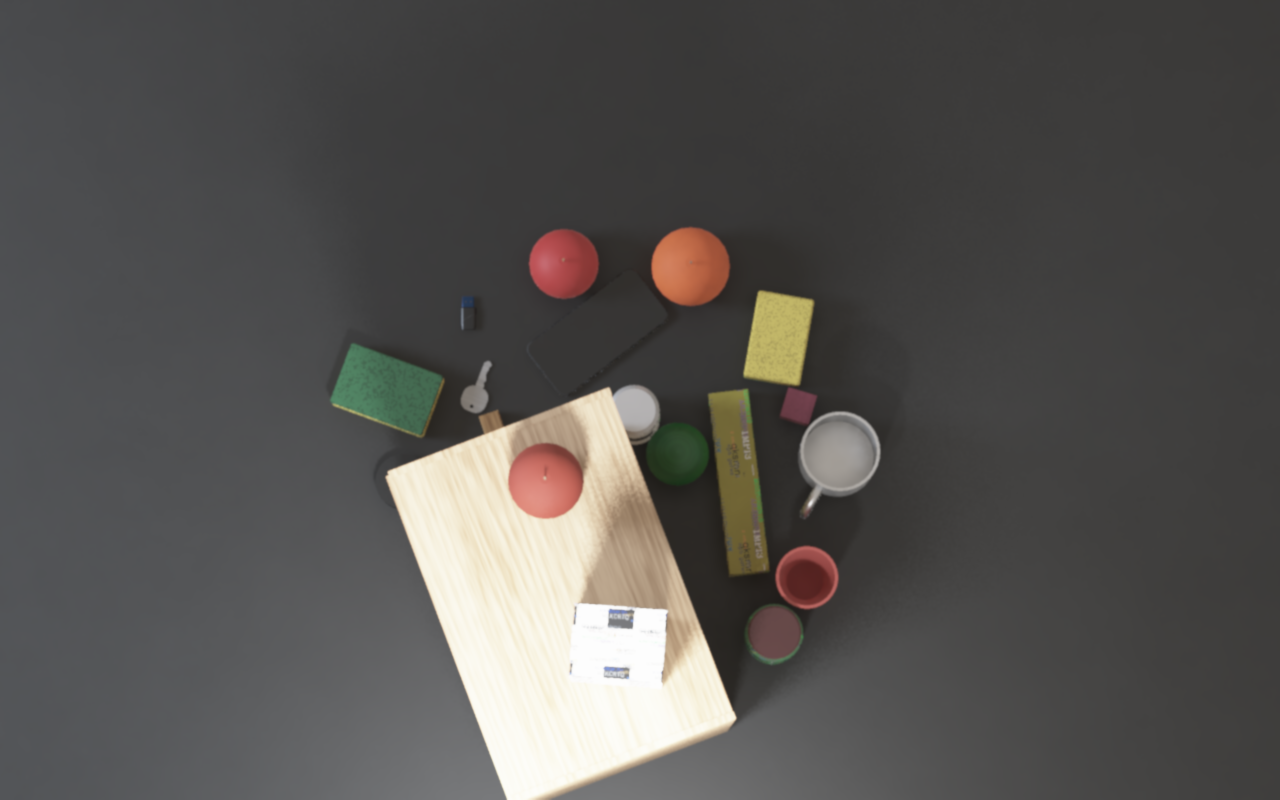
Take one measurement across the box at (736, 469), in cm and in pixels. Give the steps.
Physical size ≈ 19.6 cm
Endpoints: (727, 391), (749, 574)
Apparent size = √((749 − 727)² + (574 − 391)²) = 184 px
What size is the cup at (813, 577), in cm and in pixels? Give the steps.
Physical size ≈ 6.8 cm
Endpoints: (776, 577), (837, 577)
Apparent size = 837 − 776 = 61 px
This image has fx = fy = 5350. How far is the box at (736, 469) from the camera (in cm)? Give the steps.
Depth = focal length × physical size ÷ apparent size = 5350 × 19.6 ÷ 184 = 569.9 cm
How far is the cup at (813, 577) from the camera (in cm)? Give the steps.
Depth = focal length × physical size ÷ apparent size = 5350 × 6.8 ÷ 61 = 596.4 cm
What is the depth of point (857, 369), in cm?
574.0
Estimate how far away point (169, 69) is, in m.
5.769
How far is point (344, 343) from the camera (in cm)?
574.4
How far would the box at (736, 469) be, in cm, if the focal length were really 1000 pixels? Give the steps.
Depth = focal length × physical size ÷ apparent size = 1000 × 19.6 ÷ 184 = 106.5 cm
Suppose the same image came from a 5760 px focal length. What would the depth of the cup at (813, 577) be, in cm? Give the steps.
Depth = focal length × physical size ÷ apparent size = 5760 × 6.8 ÷ 61 = 642.1 cm
